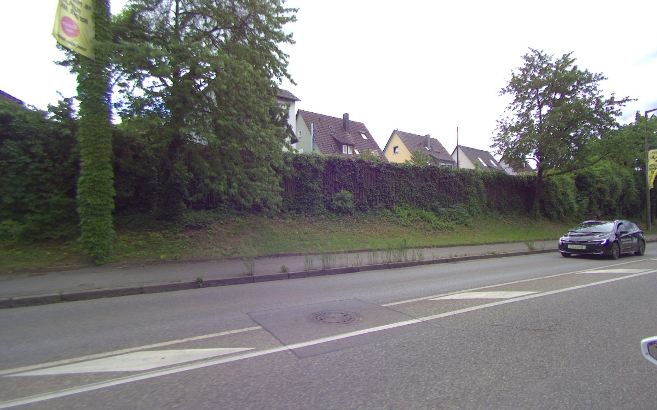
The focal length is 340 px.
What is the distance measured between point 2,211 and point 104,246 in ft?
10.9

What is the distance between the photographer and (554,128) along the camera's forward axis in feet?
72.5

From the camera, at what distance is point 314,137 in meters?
38.3

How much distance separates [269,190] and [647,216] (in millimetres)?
45969

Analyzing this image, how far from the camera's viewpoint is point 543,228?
2306 centimetres

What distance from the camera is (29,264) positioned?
7852 mm

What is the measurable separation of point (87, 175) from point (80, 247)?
2020 millimetres

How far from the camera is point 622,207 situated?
35033 millimetres

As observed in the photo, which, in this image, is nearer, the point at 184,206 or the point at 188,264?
the point at 188,264

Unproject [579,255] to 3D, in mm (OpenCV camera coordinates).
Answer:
(9082, 1694, 12303)

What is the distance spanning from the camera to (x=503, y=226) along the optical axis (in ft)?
69.9

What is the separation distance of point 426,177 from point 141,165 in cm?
1554

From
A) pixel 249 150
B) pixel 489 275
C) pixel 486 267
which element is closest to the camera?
pixel 489 275

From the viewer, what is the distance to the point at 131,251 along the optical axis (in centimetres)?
926

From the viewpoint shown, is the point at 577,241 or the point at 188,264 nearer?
the point at 188,264

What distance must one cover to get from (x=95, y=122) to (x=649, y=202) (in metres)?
51.5

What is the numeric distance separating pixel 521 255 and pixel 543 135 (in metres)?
12.1

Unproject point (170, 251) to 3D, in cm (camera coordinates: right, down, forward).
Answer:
(-458, 121, 961)

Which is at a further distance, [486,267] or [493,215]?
[493,215]

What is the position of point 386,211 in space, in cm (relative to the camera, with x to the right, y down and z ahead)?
(301, 20, 1827)

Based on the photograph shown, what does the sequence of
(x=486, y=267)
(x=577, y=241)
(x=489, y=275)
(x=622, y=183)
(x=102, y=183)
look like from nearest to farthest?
(x=489, y=275)
(x=102, y=183)
(x=486, y=267)
(x=577, y=241)
(x=622, y=183)

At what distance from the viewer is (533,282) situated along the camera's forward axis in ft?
23.7

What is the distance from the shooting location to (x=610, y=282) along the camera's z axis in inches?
287
